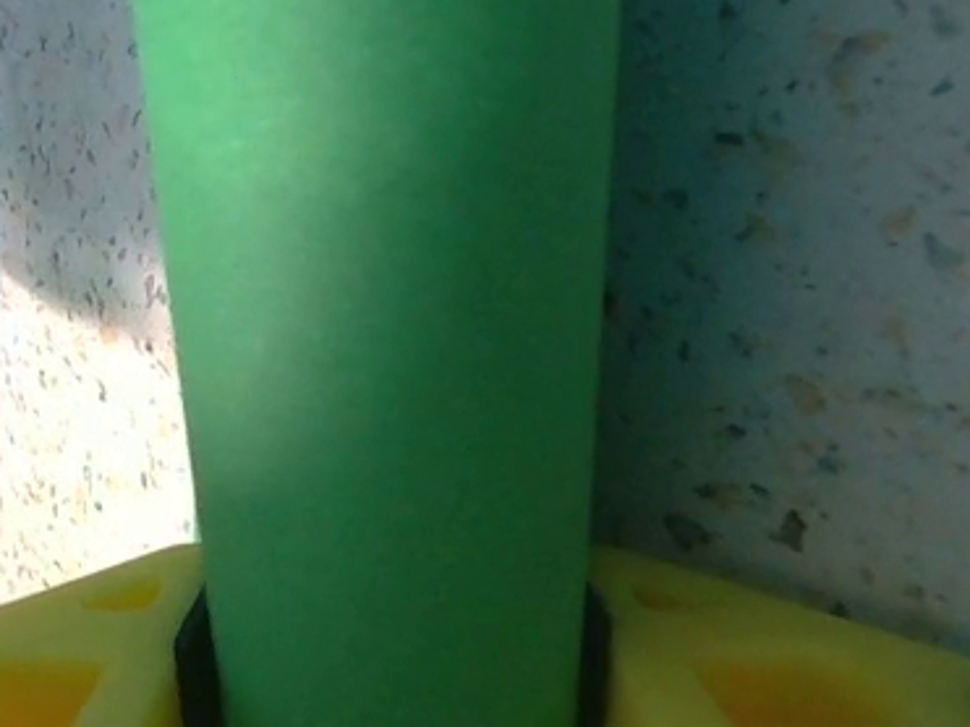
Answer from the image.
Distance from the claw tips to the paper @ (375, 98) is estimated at 2 in.
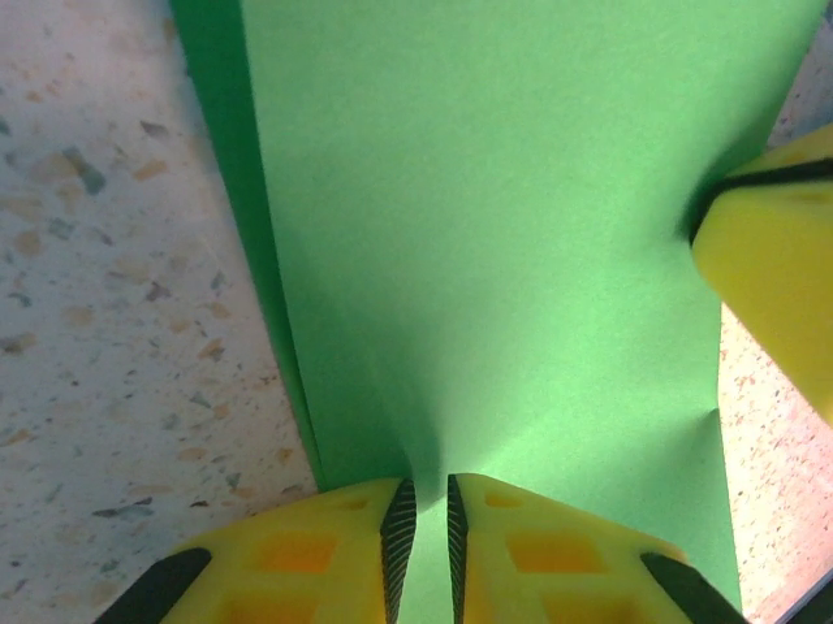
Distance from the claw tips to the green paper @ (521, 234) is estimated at 2 in.
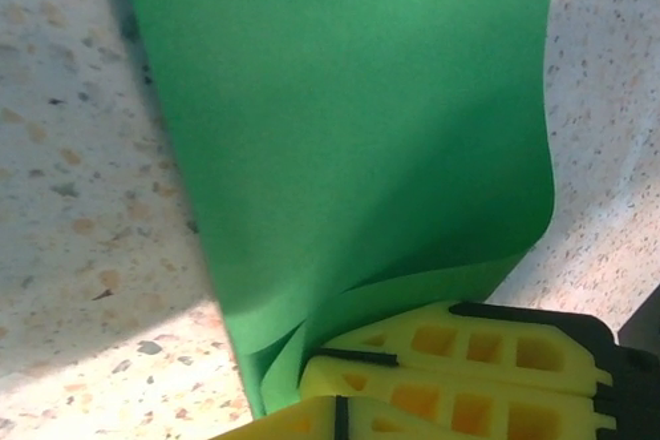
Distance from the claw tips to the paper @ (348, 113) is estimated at 2 in.
